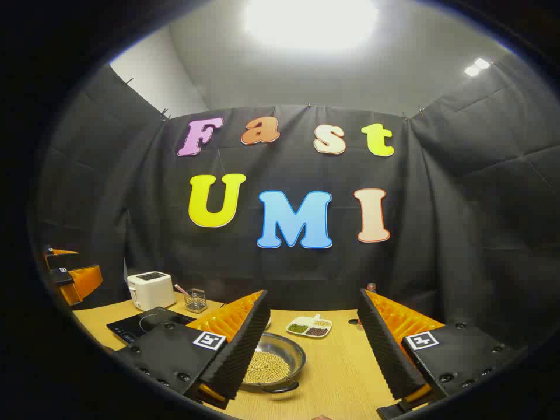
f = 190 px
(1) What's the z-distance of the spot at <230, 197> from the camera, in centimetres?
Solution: approximately 97.0 centimetres
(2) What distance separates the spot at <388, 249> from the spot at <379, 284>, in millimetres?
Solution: approximately 210 millimetres
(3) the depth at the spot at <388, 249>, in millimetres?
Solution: approximately 800 millimetres
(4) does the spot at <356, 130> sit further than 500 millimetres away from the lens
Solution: yes
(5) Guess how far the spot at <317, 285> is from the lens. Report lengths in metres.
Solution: approximately 0.812 metres
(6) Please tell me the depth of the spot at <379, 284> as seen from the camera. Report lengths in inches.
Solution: approximately 30.2 inches
